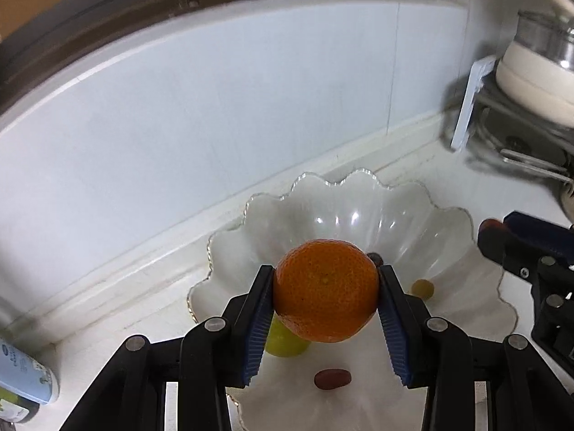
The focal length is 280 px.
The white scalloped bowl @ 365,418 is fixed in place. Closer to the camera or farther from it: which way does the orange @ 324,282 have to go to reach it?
Farther.
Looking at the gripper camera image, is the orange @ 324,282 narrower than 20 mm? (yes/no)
No.
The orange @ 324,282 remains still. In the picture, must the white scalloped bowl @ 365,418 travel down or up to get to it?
Up.
